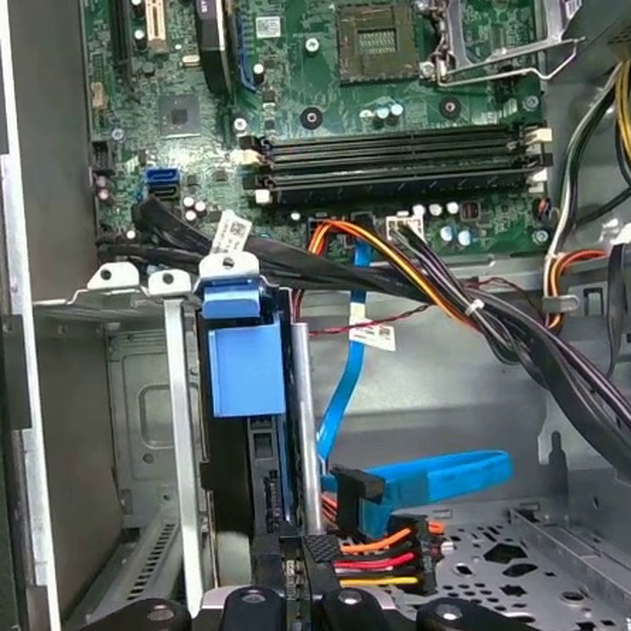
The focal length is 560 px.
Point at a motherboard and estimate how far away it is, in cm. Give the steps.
Pixel: (289, 113)
Edge pixels: (91, 128), (543, 128)
Span in the image = 543 - 91 = 452 px
True span ≈ 23.8 cm
Depth = focal length * true span / span in the image = 560 * 23.8 / 452 = 29.5 cm
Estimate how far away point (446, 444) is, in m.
0.321
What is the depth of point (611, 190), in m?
0.308
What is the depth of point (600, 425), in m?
0.198
